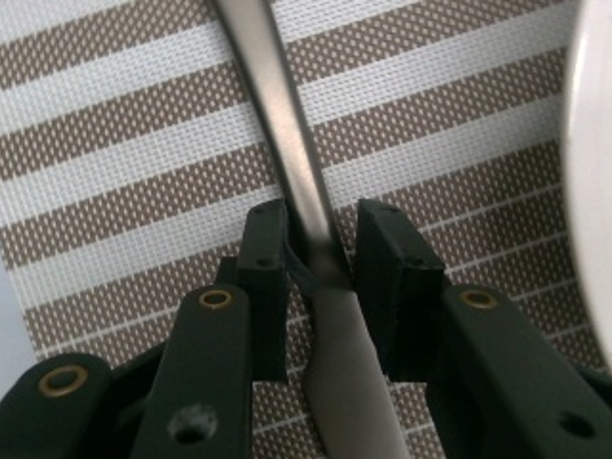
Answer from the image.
The camera is separated from the spot at pixel (90,276) by 10.7 centimetres.
Of the spot at pixel (16,316) and the spot at pixel (398,358), the one with the larger depth is the spot at pixel (16,316).
Seen from the camera, the knife at (295,173) lies at a depth of 10.6 centimetres.
Along the camera's viewing axis, the spot at pixel (251,73) is 10.6 centimetres out.
The spot at pixel (88,303) sits 10.8 centimetres from the camera.
Along the camera's viewing axis, the spot at pixel (142,140) is 10.7 centimetres out.
The depth at the spot at pixel (285,243) is 8.9 centimetres.
